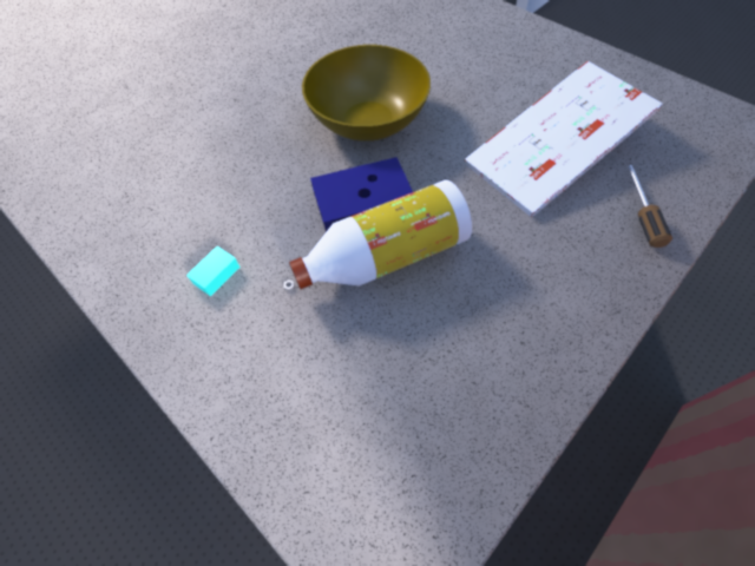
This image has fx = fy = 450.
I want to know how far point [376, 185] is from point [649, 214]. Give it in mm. 298
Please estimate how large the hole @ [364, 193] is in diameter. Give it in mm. 15
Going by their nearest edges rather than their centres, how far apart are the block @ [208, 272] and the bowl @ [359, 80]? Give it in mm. 193
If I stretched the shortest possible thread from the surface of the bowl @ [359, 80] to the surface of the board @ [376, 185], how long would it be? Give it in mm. 29
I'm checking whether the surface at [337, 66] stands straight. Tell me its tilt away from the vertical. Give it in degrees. 24
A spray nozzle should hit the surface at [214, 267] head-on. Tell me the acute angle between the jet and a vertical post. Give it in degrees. 1
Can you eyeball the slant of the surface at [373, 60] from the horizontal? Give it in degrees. 66
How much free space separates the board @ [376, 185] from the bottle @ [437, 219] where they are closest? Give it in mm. 14
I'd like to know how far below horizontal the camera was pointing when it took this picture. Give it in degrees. 59
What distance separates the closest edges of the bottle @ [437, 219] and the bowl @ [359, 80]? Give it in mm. 99
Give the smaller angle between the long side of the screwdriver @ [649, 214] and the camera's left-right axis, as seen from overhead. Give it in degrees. 89
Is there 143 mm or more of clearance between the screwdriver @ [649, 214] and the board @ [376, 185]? yes
